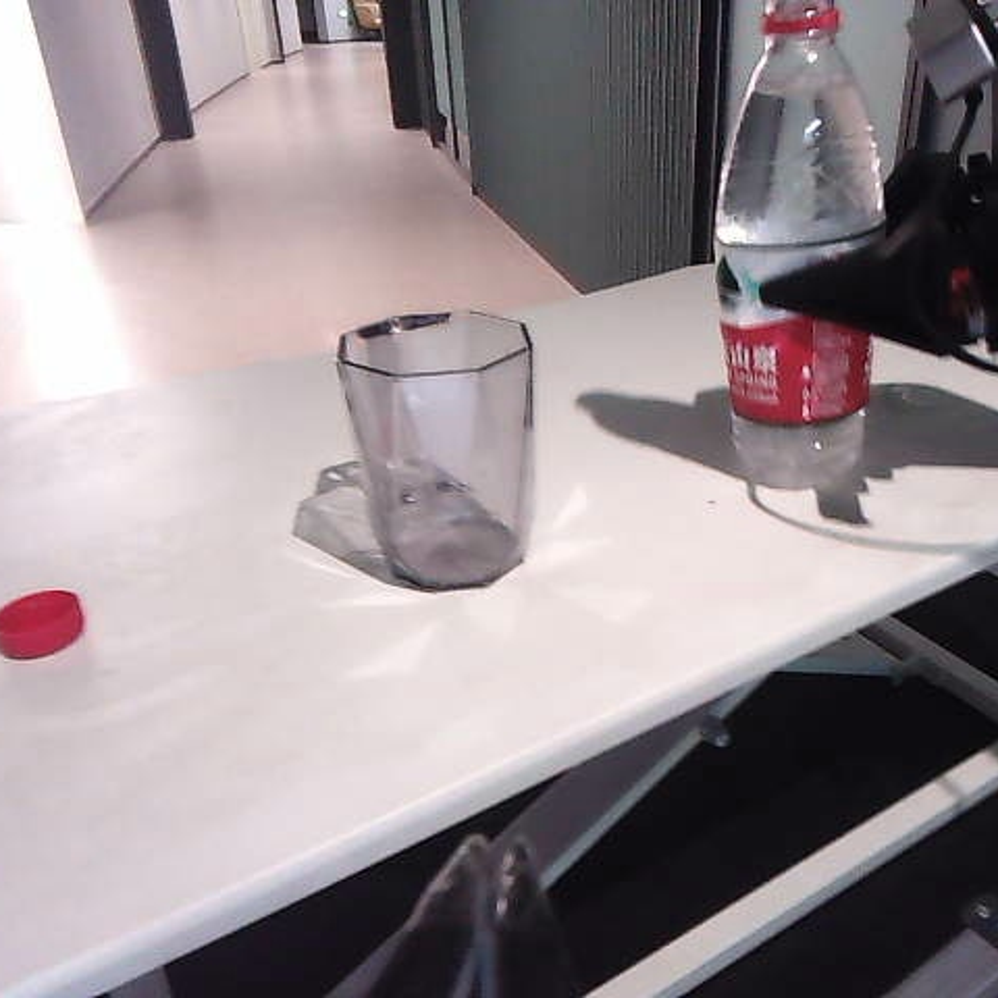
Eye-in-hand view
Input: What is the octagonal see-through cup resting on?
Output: The cup is resting on a white table.
Input: For the next grasp on the bottle at <797, 377>, shift left or shift right?
Output: Right.
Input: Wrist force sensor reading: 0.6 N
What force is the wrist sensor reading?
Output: The wrist force sensor reads 0.6 N.
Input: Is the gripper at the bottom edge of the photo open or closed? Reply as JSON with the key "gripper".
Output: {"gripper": "closed"}
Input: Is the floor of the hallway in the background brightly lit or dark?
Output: The hallway floor is brightly lit.
